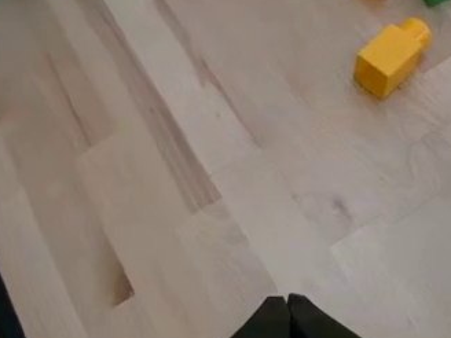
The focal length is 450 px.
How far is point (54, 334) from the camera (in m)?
0.340
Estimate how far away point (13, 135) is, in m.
0.391
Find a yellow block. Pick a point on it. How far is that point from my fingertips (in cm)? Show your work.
Where the fingertips would meet: at (289, 311), depth ~ 10.9 cm
Yellow block: at (389, 55), depth ~ 32.5 cm
Ahead = object depth - fingertip depth = 32.5 - 10.9 = 21.6 cm
Right of the fingertips ~ 9.4 cm
Down from the fingertips ~ -15.0 cm
Straight-line distance = sqrt(ahead**2 + right**2 + down**2) = sqrt(21.6**2 + 9.4**2 + (-15.0)**2) = 27.9 cm
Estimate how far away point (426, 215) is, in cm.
32.1
